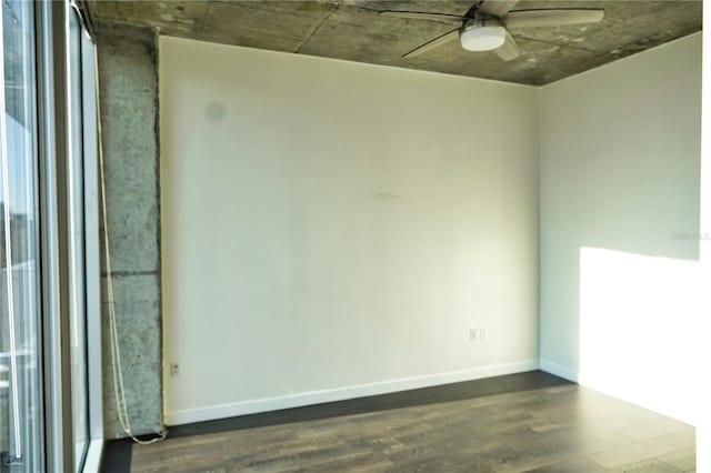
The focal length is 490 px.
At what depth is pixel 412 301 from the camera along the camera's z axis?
4172 millimetres

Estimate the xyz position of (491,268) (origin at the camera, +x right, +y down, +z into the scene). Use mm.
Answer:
(1247, 290, 4484)

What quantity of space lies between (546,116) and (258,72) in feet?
8.78

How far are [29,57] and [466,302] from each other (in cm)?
365

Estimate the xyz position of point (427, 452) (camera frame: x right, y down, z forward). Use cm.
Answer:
(44, 133, 302)

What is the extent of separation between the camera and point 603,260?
4.04 meters

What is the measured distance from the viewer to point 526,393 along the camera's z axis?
402 centimetres

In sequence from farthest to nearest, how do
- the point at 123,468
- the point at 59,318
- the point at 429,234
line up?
the point at 429,234 → the point at 123,468 → the point at 59,318

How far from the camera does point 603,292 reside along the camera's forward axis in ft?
13.2

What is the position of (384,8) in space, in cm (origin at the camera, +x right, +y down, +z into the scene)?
(18, -136, 291)

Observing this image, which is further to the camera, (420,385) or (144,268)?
(420,385)

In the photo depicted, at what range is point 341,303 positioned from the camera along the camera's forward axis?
3.91 m

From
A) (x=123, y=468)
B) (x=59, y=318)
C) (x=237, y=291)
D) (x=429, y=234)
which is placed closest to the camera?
(x=59, y=318)

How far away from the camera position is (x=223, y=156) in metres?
3.52

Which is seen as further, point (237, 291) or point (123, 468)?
point (237, 291)

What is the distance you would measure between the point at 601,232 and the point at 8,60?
13.3 feet

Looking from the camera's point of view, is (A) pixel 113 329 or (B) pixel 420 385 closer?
(A) pixel 113 329

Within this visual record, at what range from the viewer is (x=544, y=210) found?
462 cm

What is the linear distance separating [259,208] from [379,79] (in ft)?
4.78

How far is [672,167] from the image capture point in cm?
350

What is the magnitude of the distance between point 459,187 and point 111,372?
3.06 meters

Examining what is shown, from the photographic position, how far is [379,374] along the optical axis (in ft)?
13.3

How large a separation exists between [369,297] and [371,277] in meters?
0.16
